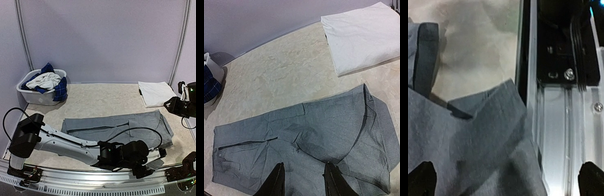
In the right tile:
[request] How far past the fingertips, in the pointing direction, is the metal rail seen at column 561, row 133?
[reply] About 81 millimeters along the axis.
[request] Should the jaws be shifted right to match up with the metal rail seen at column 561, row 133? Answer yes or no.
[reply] yes
